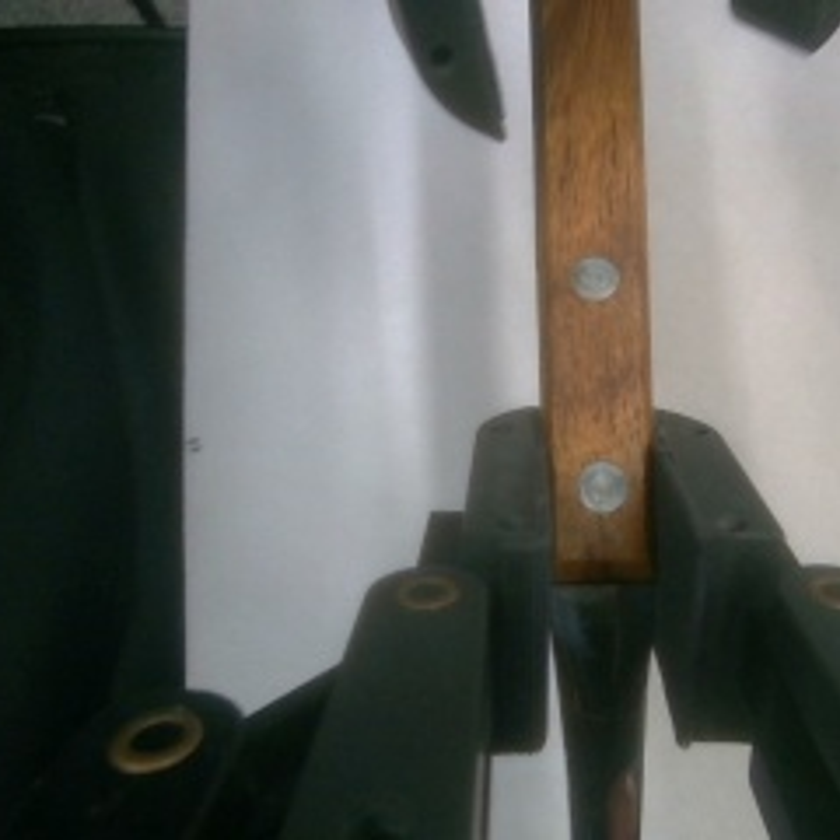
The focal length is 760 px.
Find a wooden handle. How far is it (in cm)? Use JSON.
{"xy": [589, 236], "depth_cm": 8.2}
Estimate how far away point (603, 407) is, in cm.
8.1
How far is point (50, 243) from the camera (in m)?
0.20
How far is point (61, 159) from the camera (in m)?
0.23
